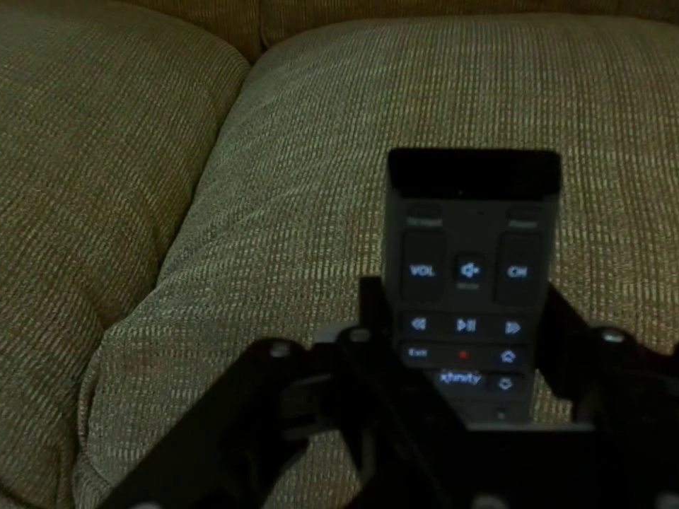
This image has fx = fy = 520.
the spot at 102,191 camera distance (centimeters)	35.3
the spot at 221,305 camera distance (centimeters)	27.8
the remote at 473,243 camera distance (centimeters)	13.7
the spot at 147,181 camera distance (centimeters)	37.4
the spot at 2,186 camera distance (centimeters)	32.9
the spot at 305,410 camera distance (centimeters)	11.7
sensor-to-spot at 372,115 distance (centimeters)	34.2
depth to the spot at 40,107 (centimeters)	36.3
